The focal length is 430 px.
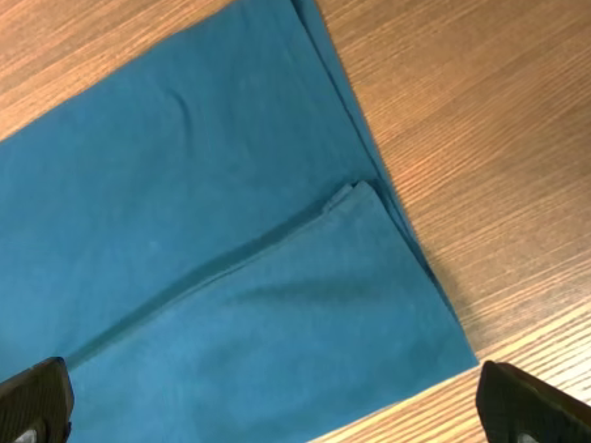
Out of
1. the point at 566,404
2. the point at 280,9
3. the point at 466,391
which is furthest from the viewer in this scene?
the point at 280,9

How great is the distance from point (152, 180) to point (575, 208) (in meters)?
0.323

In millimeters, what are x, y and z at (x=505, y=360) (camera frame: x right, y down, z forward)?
(151, 100, 307)

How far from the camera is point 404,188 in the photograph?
32.3cm

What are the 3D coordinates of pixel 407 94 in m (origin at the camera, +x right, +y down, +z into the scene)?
(0.085, -0.096, 0.325)

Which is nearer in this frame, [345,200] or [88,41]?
[345,200]

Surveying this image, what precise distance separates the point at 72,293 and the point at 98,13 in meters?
0.244

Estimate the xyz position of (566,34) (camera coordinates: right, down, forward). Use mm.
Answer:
(197, -136, 311)

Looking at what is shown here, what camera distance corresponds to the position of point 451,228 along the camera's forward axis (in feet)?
1.037

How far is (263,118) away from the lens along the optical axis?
34.0 cm

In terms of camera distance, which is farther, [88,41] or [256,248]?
[88,41]

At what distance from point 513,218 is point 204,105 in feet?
0.831

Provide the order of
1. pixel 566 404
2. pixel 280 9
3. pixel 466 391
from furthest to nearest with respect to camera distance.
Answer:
pixel 280 9 → pixel 466 391 → pixel 566 404

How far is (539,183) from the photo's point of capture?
30.9cm

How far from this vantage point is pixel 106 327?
0.350 m

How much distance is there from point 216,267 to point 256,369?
8.6 centimetres

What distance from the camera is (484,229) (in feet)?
1.026

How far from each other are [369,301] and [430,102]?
0.156 meters

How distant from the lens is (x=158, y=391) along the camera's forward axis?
340 millimetres

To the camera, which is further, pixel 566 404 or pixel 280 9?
pixel 280 9

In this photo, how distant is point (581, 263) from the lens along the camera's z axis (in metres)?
0.303

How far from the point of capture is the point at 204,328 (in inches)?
13.25

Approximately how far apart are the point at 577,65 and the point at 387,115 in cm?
13.7
